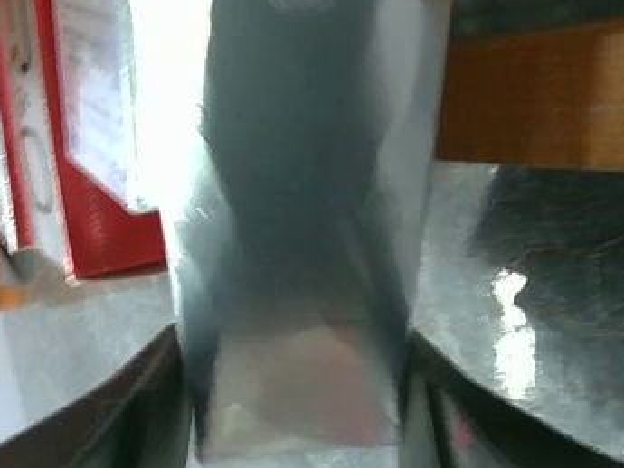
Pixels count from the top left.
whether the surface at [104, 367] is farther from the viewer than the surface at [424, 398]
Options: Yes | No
Yes

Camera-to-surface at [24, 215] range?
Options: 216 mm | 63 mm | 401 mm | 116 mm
216 mm

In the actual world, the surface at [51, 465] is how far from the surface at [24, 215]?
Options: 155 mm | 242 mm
155 mm

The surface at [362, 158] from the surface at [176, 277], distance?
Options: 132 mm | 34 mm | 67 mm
34 mm

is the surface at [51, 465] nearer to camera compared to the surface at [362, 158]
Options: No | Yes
Yes

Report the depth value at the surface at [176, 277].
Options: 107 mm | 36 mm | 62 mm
107 mm

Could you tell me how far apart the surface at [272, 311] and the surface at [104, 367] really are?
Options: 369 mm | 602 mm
369 mm

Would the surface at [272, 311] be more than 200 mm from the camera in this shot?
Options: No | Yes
No

